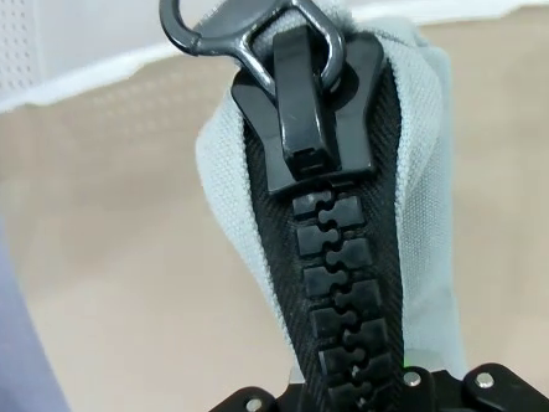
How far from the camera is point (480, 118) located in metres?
0.290

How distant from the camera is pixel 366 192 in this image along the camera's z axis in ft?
0.276

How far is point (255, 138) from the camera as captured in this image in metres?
0.094

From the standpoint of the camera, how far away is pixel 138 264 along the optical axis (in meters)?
0.371

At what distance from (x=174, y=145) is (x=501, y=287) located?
278 mm

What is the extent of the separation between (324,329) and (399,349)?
0.68 inches

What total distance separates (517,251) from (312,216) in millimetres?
288

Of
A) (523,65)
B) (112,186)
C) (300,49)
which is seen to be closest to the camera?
(300,49)

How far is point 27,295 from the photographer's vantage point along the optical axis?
0.410m

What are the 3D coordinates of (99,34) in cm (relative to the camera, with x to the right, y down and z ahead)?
(-14.2, -13.5, 32.3)

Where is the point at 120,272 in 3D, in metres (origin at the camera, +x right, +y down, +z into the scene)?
(-0.136, 0.058, 0.377)

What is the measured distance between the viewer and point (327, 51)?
0.296ft

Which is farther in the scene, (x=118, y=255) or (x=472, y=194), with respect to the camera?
(x=118, y=255)

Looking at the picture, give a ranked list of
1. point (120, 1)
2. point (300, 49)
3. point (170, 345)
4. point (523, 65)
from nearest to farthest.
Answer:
point (300, 49) < point (523, 65) < point (120, 1) < point (170, 345)

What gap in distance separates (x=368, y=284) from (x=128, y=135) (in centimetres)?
30.2

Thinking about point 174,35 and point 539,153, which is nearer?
point 174,35

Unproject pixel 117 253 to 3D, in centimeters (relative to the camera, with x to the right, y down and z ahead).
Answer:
(-13.7, 4.1, 37.3)

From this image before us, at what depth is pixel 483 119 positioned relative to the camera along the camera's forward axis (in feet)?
0.949

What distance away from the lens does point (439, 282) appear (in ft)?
0.444

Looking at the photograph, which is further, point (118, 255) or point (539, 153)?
point (118, 255)

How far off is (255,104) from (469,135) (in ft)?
0.813

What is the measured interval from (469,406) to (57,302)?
1.340 ft

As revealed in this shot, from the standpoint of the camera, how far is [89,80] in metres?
0.258
